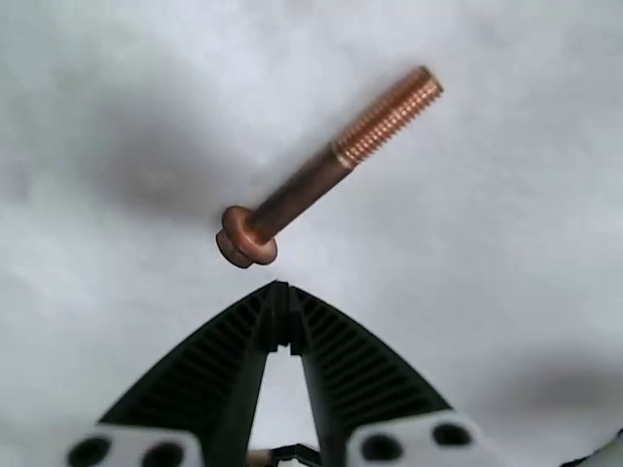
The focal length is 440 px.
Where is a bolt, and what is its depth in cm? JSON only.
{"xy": [325, 169], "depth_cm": 12.5}
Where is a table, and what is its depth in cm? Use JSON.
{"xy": [506, 321], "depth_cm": 16.3}
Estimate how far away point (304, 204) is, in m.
0.132
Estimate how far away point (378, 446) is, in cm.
7.5
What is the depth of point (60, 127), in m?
0.126
